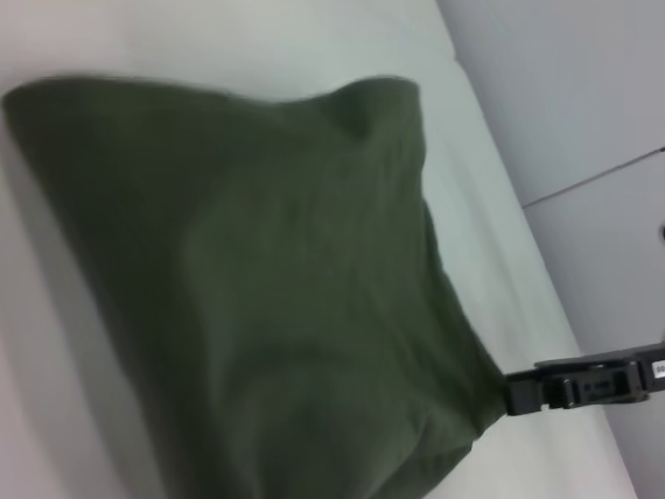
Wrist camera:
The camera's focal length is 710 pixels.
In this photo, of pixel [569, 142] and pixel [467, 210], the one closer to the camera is pixel [467, 210].
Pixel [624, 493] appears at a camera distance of 745mm.
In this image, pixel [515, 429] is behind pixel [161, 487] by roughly 309mm.
